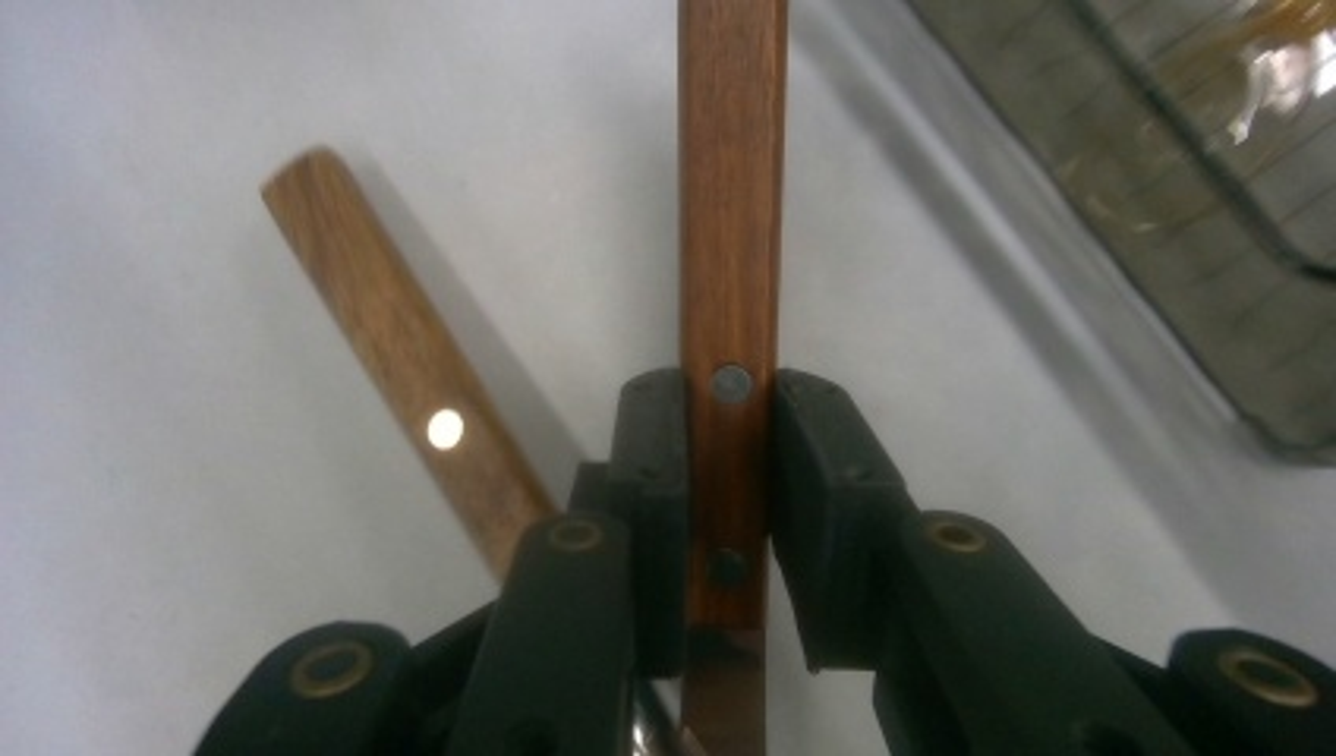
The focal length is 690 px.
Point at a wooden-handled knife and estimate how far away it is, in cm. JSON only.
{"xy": [729, 203], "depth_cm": 8.2}
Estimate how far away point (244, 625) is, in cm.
12.4
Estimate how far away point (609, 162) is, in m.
0.14
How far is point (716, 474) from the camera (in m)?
0.09
